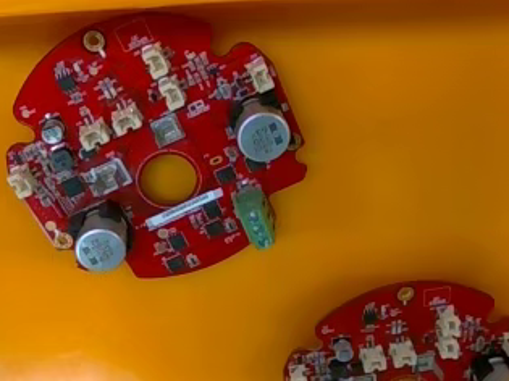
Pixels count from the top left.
Along the camera's viewing axis, the circuit board near (92, 117) is 195 mm out.
A gripper closing on the circuit board near (92, 117) needs an opening of about 91 mm.
